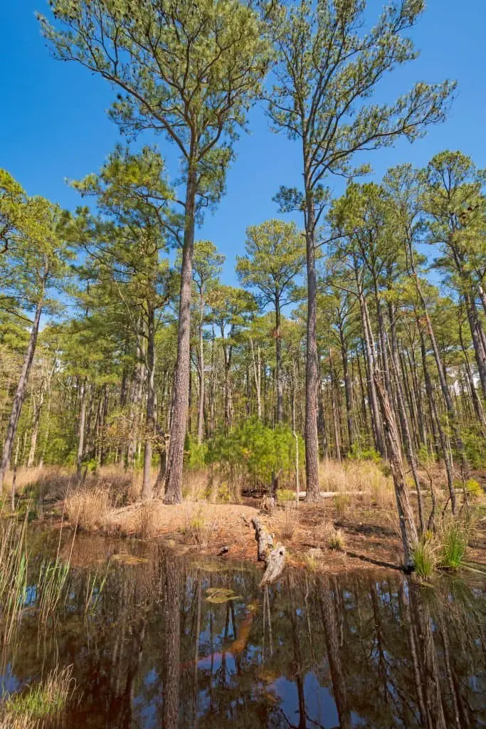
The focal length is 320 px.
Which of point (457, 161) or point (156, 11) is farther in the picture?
point (457, 161)

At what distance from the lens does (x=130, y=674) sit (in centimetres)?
243

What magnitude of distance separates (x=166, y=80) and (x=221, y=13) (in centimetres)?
204

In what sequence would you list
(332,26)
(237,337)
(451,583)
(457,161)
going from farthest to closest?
(237,337)
(457,161)
(332,26)
(451,583)

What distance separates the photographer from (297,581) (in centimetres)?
424

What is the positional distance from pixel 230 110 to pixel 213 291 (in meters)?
8.85

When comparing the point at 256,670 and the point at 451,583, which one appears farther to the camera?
the point at 451,583

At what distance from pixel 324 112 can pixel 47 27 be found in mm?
7901

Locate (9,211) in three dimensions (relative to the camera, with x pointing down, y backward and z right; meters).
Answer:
(-4.92, -10.23, -7.48)

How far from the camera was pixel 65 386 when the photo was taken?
22.2 metres

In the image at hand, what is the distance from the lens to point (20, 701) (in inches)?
80.9

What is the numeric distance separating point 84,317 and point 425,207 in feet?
52.5

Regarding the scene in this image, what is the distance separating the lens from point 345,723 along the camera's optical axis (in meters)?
1.95

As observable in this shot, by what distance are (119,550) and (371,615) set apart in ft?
14.8

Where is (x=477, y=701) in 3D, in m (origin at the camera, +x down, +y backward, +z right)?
(2.21, -2.09, 1.54)

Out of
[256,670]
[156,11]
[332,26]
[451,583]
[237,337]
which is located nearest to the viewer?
[256,670]

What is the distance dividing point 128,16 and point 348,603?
1246cm

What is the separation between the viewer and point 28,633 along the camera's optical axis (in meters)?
3.02

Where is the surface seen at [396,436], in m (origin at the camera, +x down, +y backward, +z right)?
(1.02, -4.56, 2.20)

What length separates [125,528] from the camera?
706 centimetres

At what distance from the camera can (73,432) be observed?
2028 centimetres

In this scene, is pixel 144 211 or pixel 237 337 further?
pixel 237 337

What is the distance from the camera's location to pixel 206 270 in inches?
711
